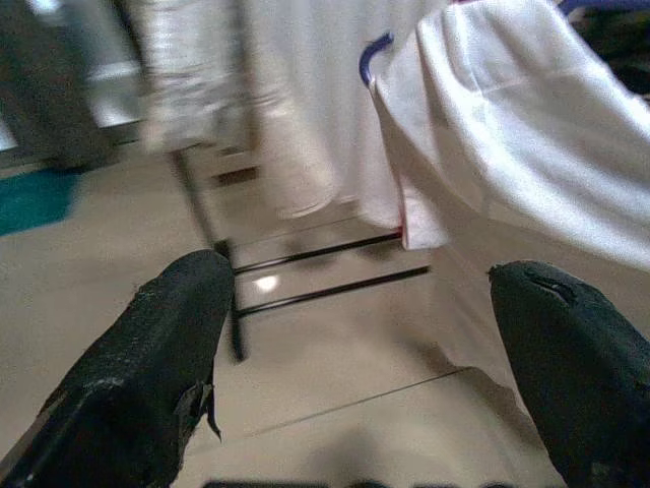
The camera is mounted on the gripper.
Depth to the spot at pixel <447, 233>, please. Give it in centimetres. The depth is 38.7cm.
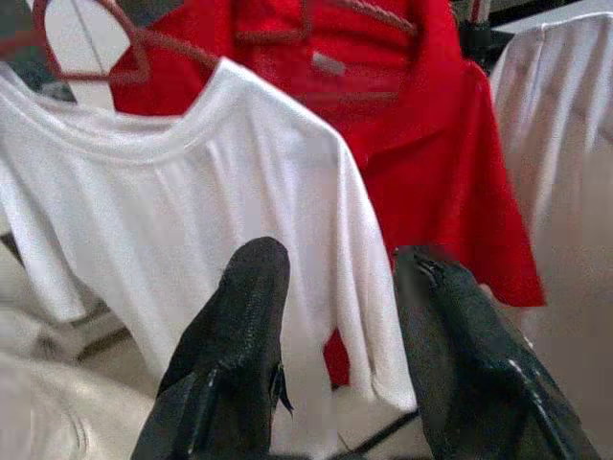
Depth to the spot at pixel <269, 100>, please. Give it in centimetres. The depth is 23.0cm.
